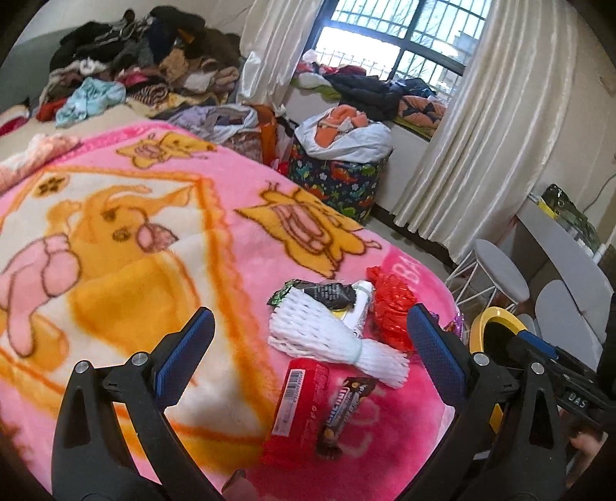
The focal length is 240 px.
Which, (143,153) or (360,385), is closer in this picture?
(360,385)

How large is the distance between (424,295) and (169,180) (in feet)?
1.476

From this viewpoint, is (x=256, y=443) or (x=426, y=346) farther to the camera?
(x=256, y=443)

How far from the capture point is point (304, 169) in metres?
1.197

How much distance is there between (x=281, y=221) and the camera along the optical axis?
1.038 feet

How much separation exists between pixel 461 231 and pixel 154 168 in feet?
4.994

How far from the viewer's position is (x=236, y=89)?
1406 mm

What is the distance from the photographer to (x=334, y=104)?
4.599 ft

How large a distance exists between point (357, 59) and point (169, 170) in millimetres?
2262

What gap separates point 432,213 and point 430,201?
8.3 centimetres

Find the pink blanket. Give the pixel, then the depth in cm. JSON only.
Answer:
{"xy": [216, 208], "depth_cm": 31.4}

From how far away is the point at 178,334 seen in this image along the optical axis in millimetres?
80

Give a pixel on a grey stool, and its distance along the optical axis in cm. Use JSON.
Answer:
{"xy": [501, 270], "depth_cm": 70.5}

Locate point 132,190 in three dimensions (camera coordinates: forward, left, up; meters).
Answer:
(0.289, 0.275, 0.086)

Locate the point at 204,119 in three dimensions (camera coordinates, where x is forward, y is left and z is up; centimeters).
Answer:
(105.8, 55.7, 67.7)

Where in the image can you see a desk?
(558, 247)

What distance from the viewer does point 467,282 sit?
30.80 inches

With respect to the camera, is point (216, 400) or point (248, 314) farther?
point (248, 314)

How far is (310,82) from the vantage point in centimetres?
138.4

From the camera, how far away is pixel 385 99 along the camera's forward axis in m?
1.192

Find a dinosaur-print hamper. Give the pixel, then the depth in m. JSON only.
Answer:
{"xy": [335, 177], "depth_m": 1.126}
